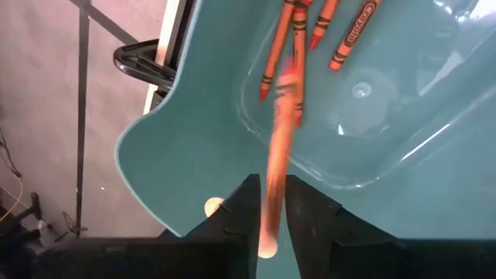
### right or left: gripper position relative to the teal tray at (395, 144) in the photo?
left

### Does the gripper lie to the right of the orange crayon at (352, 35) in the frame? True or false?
false

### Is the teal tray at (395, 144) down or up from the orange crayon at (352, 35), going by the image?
down

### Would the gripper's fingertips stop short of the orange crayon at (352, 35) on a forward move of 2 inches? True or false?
true

